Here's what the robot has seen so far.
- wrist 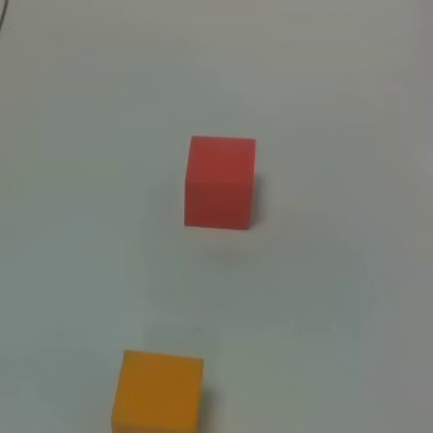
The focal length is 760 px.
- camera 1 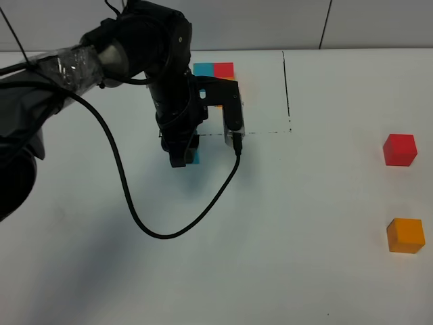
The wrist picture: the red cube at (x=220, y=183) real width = 4.0cm
